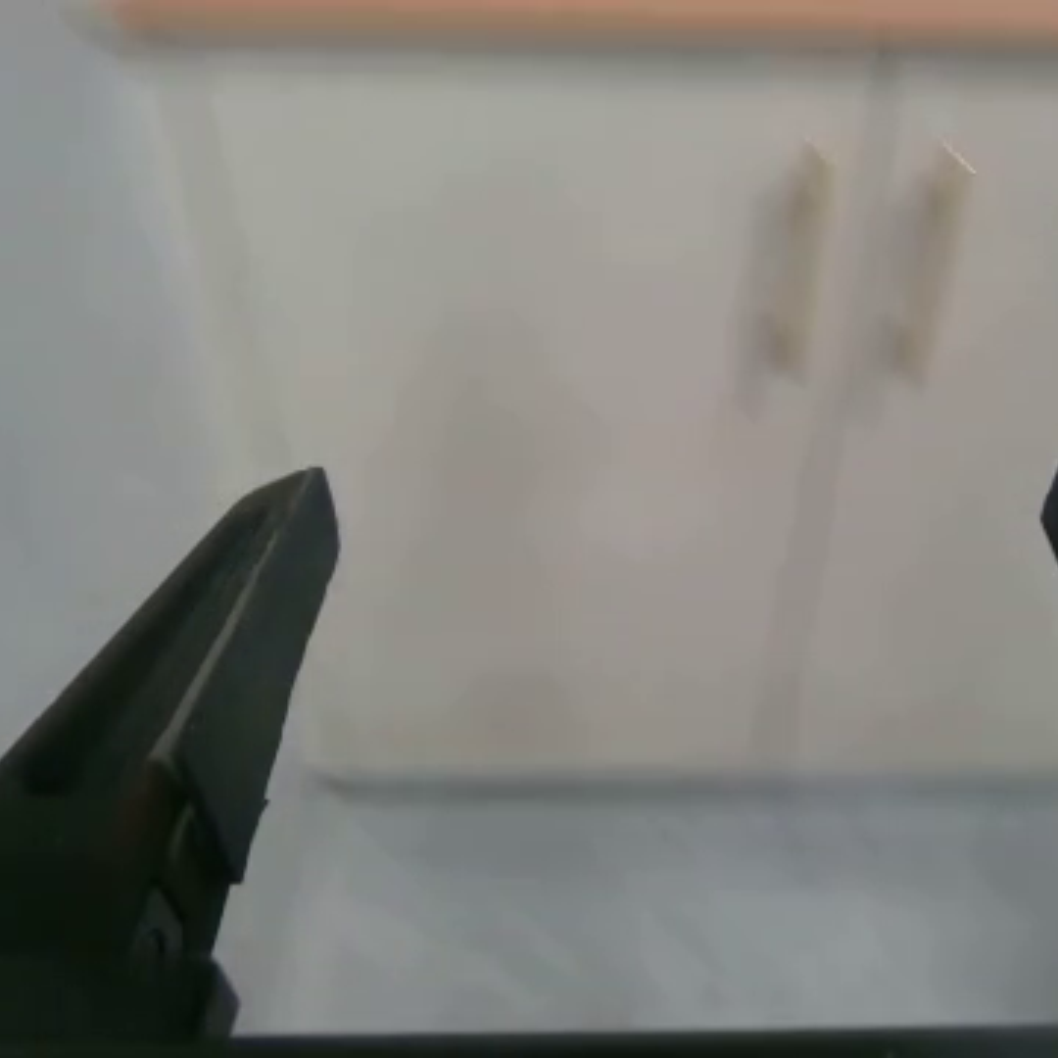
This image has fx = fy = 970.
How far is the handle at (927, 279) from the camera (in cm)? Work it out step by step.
True span: about 14.6 cm
Edge pixels: (907, 372), (956, 154)
Span in the image = sqrt((956 - 907)^2 + (372 - 154)^2) = 223 px
Distance = focal length * true span / span in the image = 970 * 14.6 / 223 = 63.5 cm
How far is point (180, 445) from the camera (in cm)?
63.3
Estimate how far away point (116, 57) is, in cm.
54.0
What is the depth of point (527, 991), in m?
0.893
